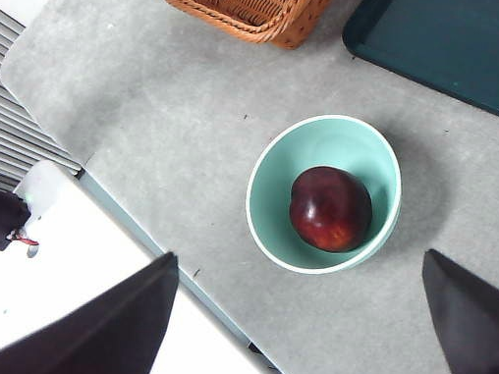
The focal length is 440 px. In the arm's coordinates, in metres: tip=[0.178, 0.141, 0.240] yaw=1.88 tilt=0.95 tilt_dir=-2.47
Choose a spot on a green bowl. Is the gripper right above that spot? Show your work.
Green bowl: at (274, 171)
Spot straight below the gripper: (445, 343)
Error right in the image ~ -0.107 m
Error up in the image ~ 0.129 m
Image right, in the arm's axes = (cos(yaw), sin(yaw)) = (cos(1.88), sin(1.88)) = (-0.304, 0.953)
Image up, in the arm's axes = (-sin(yaw), cos(yaw)) = (-0.953, -0.304)
Move = error right * image right + error up * image up = -0.107 * (-0.304, 0.953) + 0.129 * (-0.953, -0.304) = (-0.090, -0.141) m
Goal = tip + move = (0.178, 0.141) + (-0.090, -0.141) = (0.088, 0.000) m
Length of the move = sqrt((-0.090)**2 + (-0.141)**2) = 0.167 m
Lined up (within 0.02 m)? 0.167 >= 0.02, so no
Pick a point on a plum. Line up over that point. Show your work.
Plum: at (331, 207)
Spot straight below the gripper: (445, 343)
Error right in the image ~ -0.054 m
Error up in the image ~ 0.083 m
Image right, in the arm's axes = (cos(yaw), sin(yaw)) = (cos(1.88), sin(1.88)) = (-0.304, 0.953)
Image up, in the arm's axes = (-sin(yaw), cos(yaw)) = (-0.953, -0.304)
Move = error right * image right + error up * image up = -0.054 * (-0.304, 0.953) + 0.083 * (-0.953, -0.304) = (-0.063, -0.077) m
Goal = tip + move = (0.178, 0.141) + (-0.063, -0.077) = (0.115, 0.064) m
Length of the move = sqrt((-0.063)**2 + (-0.077)**2) = 0.099 m
Lined up to begin with (within 0.02 m)? 0.099 >= 0.02, so no
